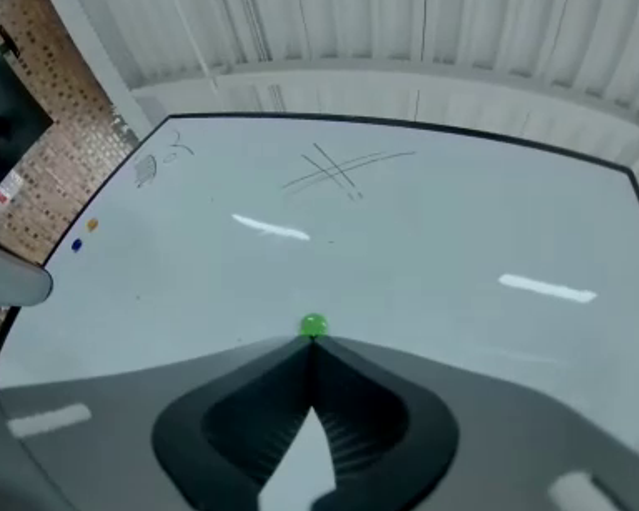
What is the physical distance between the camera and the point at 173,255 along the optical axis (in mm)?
384

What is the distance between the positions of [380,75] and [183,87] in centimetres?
186.6

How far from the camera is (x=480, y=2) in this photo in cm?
87.8

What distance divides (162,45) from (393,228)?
9.324 ft

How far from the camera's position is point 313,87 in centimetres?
176.4

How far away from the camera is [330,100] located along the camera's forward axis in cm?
184.0

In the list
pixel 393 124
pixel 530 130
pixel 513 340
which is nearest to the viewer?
pixel 513 340

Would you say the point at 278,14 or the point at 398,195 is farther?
the point at 278,14

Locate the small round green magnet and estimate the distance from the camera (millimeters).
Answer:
(312,327), 297 millimeters

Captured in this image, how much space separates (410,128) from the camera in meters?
0.432

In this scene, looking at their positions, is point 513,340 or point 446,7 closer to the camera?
point 513,340

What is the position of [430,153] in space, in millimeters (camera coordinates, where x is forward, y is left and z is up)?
(394, -196, 172)

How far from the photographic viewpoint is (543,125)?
1414 mm

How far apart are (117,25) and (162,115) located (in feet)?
3.762

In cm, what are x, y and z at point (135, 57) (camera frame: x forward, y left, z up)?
(181.4, 203.9, 205.9)

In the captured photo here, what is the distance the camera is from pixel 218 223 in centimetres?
39.8

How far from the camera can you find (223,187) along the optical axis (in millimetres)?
440

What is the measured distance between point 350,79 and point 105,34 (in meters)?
2.779
